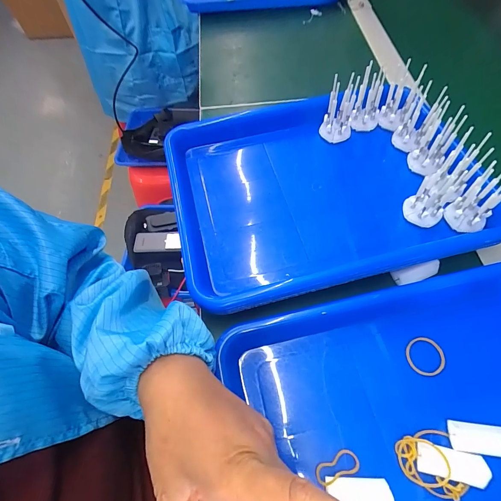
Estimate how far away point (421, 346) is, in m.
0.278
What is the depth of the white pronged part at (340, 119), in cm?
38.2
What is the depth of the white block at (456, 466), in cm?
23.5
